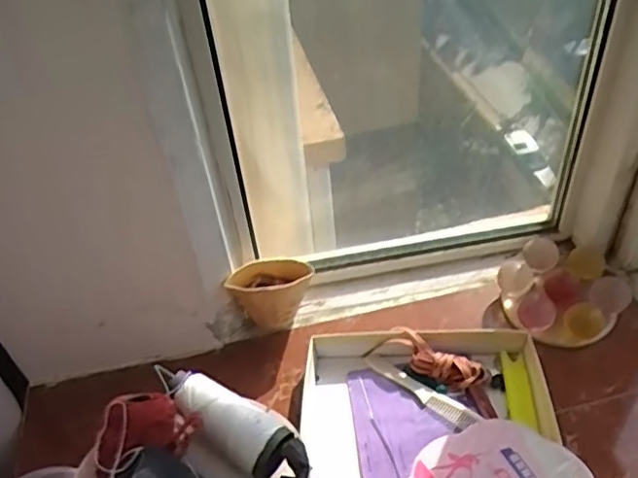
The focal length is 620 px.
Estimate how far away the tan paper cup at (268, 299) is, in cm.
70.6
